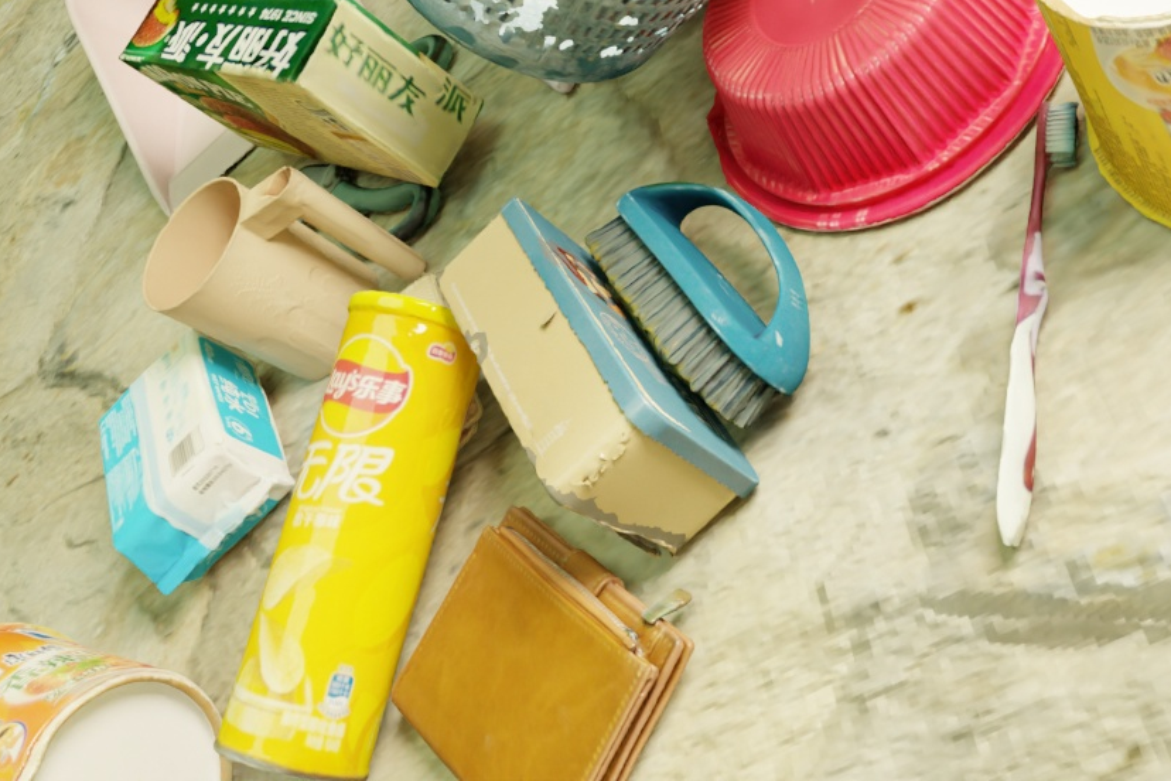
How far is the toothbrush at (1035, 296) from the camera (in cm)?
49.0
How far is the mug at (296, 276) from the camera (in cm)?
74.0
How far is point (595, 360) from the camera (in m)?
0.53
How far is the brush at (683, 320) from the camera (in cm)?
57.0
